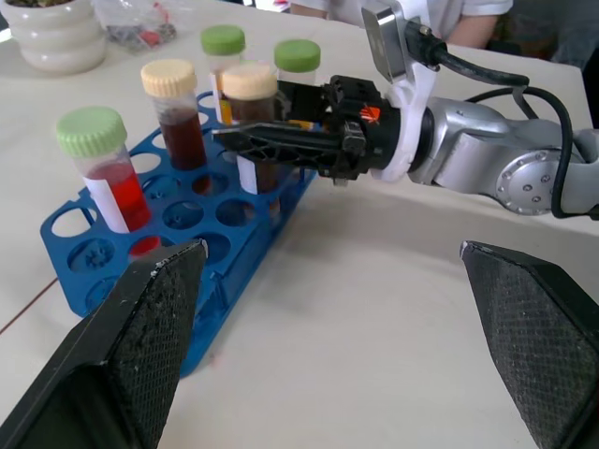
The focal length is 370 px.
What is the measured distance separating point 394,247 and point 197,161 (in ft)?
0.55

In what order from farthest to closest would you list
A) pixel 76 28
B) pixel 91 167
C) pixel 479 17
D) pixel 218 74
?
pixel 479 17 → pixel 76 28 → pixel 218 74 → pixel 91 167

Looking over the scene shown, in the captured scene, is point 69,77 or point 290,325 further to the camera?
point 69,77

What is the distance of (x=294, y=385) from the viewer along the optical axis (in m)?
0.22

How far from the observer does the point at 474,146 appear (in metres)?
0.23

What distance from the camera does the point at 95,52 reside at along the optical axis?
47.9 cm

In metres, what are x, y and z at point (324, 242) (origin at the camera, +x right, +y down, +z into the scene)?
(0.020, 0.013, 0.299)

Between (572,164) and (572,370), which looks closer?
(572,370)

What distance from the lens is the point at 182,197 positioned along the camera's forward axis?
264mm

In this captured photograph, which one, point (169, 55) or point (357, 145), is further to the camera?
point (169, 55)

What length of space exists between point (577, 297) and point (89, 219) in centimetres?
27.6

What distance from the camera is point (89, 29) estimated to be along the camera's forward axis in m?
0.46

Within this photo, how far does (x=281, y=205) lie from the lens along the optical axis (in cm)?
28.9

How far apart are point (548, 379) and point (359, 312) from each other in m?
0.19

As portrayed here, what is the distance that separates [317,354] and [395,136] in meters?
0.14

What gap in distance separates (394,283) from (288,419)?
0.393ft

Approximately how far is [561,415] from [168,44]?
61.6 cm

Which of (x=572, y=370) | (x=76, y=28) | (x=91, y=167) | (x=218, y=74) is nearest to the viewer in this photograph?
(x=572, y=370)

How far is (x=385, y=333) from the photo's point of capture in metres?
0.25

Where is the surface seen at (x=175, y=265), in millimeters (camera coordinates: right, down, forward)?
(-27, 9, 81)

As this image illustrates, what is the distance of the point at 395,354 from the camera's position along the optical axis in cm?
23.7

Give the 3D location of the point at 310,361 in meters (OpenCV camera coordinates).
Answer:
(0.007, 0.085, 0.232)

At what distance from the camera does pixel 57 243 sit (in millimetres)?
234
